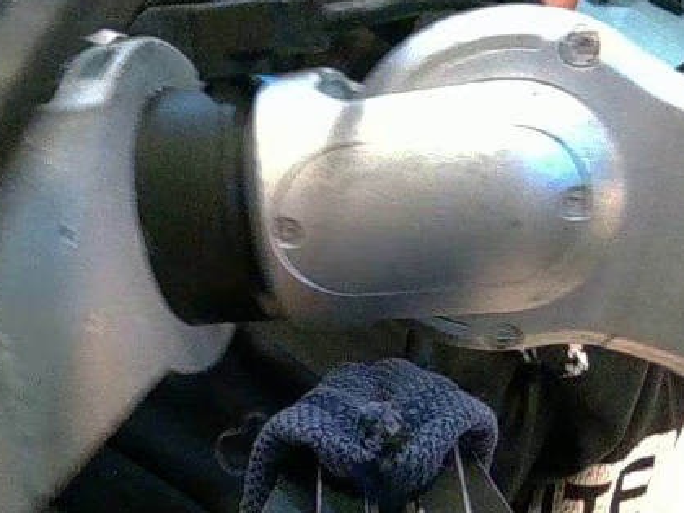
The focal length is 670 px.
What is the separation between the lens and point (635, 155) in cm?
10.7

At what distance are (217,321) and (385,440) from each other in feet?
0.193

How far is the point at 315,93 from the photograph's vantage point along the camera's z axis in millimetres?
116

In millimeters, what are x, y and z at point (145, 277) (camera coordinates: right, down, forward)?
(-34, 4, 113)

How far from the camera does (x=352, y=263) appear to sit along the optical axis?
0.114 m

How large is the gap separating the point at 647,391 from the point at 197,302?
8.06 inches

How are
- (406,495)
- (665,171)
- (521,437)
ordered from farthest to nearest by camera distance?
(521,437) > (665,171) > (406,495)

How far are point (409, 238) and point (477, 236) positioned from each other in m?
0.011

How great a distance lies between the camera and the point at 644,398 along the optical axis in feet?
0.846

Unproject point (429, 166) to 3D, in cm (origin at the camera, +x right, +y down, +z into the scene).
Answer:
(1.4, -1.4, 10.8)

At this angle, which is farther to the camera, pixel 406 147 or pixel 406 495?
pixel 406 147

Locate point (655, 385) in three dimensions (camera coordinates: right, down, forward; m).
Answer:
(0.123, 0.051, 0.260)

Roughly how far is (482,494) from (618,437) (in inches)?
7.69

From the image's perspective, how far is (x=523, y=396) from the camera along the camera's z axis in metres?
0.226

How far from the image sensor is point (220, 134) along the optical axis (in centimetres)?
11.5

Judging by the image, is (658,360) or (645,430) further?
(645,430)

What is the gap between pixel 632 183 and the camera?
0.108 metres

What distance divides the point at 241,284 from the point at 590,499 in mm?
209

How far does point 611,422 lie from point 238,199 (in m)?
0.190

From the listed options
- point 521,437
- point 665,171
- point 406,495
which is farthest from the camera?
point 521,437

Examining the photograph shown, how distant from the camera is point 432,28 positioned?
0.114m

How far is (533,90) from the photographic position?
10.9 cm
